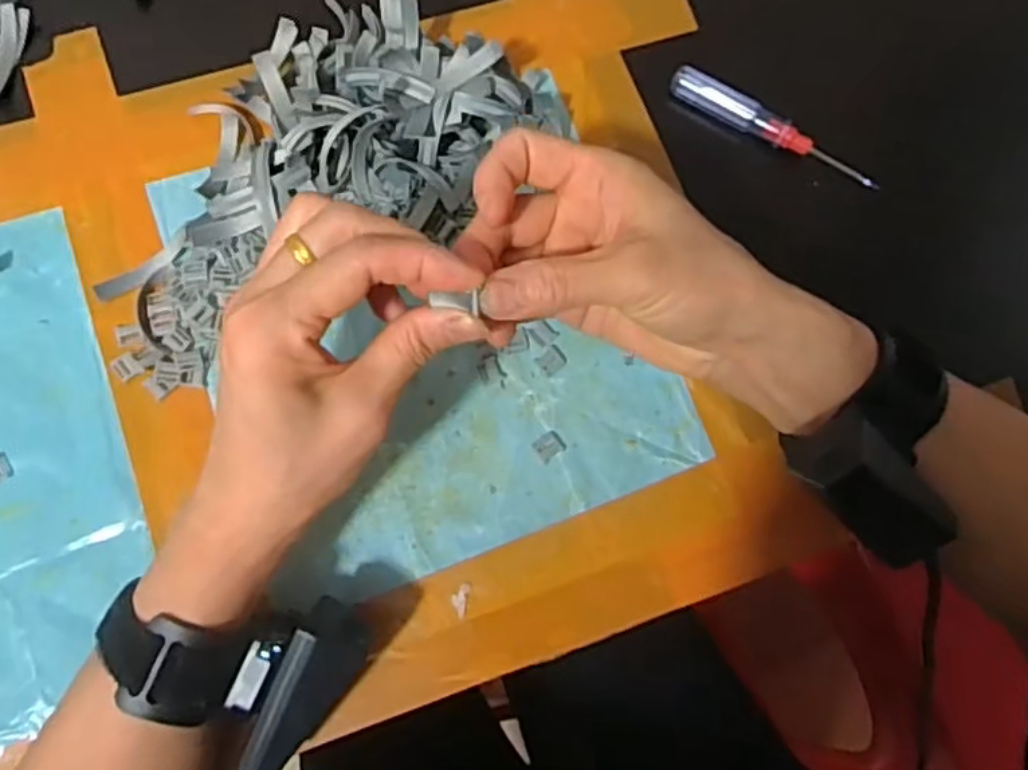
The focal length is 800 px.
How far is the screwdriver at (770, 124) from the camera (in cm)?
42.8
